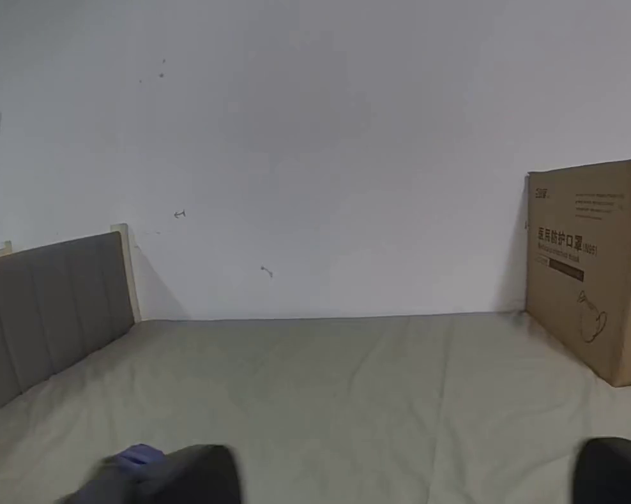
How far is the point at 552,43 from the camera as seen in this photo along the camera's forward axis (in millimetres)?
960

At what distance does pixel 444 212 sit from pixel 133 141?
4.005ft

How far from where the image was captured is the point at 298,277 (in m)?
1.27

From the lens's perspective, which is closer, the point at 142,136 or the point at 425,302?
the point at 425,302

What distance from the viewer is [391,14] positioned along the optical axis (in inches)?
42.38

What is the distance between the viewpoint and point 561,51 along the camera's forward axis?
95.7cm

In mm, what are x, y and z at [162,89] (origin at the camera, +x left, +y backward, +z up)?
(623, -1280, 620)

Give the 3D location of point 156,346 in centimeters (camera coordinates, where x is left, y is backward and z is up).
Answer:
(52.0, -108.3, -28.4)

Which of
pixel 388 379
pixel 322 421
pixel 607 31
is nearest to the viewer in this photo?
pixel 322 421

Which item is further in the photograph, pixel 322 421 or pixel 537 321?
pixel 537 321

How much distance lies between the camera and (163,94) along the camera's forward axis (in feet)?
4.20

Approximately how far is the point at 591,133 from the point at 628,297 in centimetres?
77.3

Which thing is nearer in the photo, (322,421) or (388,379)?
(322,421)

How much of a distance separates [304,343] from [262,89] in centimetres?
85.9

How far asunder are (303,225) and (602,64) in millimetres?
1255

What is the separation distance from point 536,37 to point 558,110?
11.20 inches

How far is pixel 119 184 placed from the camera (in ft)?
4.48

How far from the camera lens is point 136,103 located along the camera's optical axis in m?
1.31

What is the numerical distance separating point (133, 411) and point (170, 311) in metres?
0.73

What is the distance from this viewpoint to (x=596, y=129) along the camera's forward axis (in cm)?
97.2

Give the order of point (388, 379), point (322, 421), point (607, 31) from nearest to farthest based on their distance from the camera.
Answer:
point (322, 421)
point (388, 379)
point (607, 31)

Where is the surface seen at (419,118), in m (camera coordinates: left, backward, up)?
(-0.326, -1.119, 0.447)

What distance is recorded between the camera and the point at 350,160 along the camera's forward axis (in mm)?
1186
